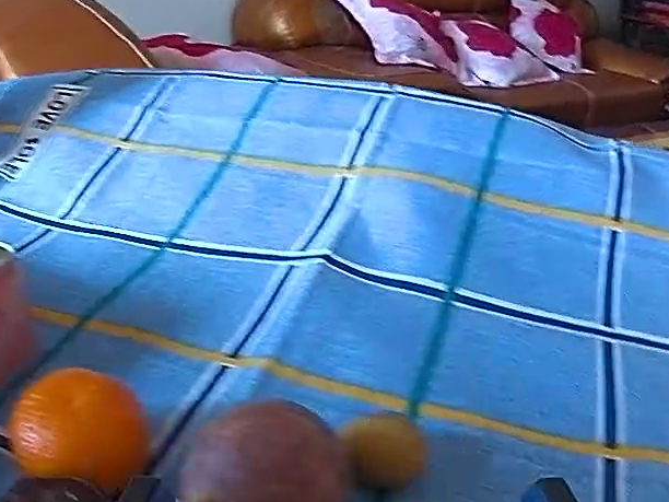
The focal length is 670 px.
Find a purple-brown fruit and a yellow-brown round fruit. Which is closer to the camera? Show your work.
Purple-brown fruit: at (266, 480), depth ≈ 16.8 cm
Yellow-brown round fruit: at (387, 446), depth ≈ 21.2 cm
Compare the depths: 16.8 < 21.2
Closer: purple-brown fruit
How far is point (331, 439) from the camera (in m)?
0.183
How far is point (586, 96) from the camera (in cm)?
251.5
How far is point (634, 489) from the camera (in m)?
0.219
